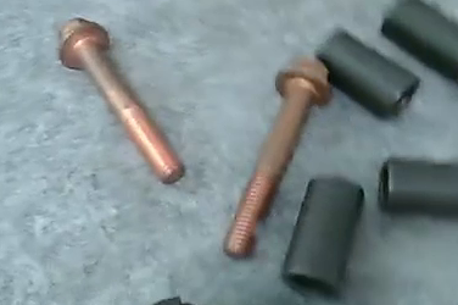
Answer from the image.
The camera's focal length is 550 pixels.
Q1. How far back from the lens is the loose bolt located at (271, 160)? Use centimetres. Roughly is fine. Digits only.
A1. 18

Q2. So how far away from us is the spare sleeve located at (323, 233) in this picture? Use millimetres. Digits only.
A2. 162

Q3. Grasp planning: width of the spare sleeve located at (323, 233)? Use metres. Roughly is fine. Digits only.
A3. 0.02

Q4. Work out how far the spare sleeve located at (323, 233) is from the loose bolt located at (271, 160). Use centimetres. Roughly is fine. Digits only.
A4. 3

